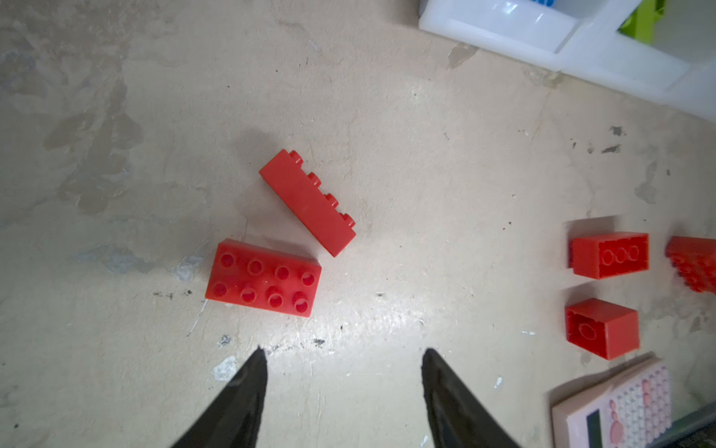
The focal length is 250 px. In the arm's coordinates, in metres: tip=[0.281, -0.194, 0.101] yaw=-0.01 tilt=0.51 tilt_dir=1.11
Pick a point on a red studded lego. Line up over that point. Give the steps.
Red studded lego: at (282, 173)
Going straight down, the gripper lands at: (316, 300)
Gap right in the image ≈ -0.021 m
Gap up in the image ≈ 0.073 m
Image right, in the arm's axes = (cos(yaw), sin(yaw)) = (cos(-0.01), sin(-0.01)) = (1.000, -0.010)
Image up, in the arm's axes = (-sin(yaw), cos(yaw)) = (0.010, 1.000)
Move = gap right * image right + gap up * image up = -0.021 * (1.000, -0.010) + 0.073 * (0.010, 1.000) = (-0.020, 0.073) m
New position = tip + move = (0.281, -0.194) + (-0.020, 0.073) = (0.261, -0.121) m
Distance to move = sqrt((-0.020)^2 + 0.073^2) = 0.076 m
Lined up before moving (within 0.02 m)? 0.076 >= 0.02, so no
